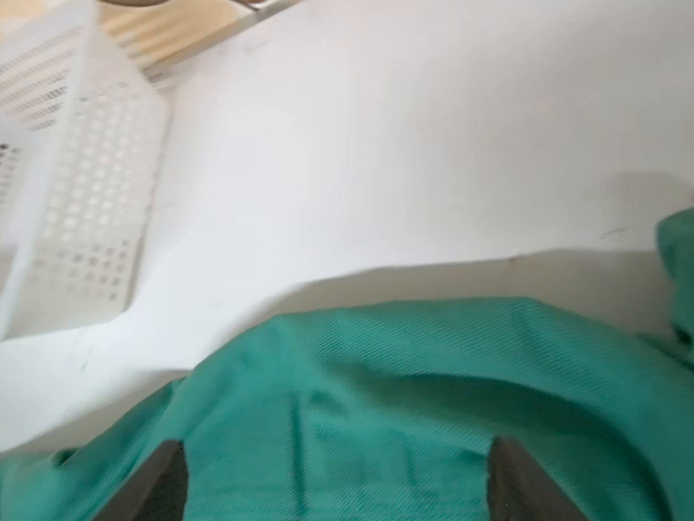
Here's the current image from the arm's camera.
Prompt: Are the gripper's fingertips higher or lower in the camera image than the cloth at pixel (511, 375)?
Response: lower

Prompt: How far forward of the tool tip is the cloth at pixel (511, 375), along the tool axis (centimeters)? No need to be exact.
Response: 8

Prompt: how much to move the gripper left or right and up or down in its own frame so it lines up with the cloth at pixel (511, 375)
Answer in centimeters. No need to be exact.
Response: right 8 / down 5

